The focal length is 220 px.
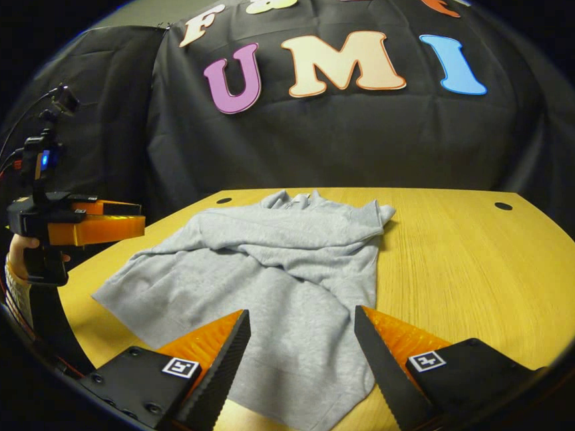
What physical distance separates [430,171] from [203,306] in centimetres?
69.0

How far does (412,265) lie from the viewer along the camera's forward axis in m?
0.253

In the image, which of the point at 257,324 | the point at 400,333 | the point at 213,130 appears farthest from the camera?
the point at 213,130

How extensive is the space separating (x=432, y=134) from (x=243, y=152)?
67.5 cm

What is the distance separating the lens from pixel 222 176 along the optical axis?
885 millimetres

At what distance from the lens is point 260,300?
0.772ft

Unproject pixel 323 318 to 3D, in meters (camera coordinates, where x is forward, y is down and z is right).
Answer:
(0.192, 0.119, 0.035)

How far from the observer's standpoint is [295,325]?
200mm

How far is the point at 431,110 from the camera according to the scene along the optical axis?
1.490ft

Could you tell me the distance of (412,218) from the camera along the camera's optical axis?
0.387 meters

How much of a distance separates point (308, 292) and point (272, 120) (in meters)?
0.659

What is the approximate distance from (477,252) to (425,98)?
1.726ft

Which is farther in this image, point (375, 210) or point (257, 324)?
point (375, 210)

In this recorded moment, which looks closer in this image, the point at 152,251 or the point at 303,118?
the point at 152,251

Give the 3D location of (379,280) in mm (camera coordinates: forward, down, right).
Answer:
(244, 94, 116)

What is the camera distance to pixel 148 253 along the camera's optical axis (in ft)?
1.224

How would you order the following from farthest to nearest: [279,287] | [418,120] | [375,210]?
[418,120] > [375,210] > [279,287]

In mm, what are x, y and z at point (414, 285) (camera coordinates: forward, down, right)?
(216, 98, 155)

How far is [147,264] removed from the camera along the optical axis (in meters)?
0.343

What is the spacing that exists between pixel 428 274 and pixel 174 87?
48.20 inches

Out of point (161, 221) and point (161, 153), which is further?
point (161, 153)

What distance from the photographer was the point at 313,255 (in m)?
0.284

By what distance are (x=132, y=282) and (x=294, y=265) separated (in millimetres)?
294
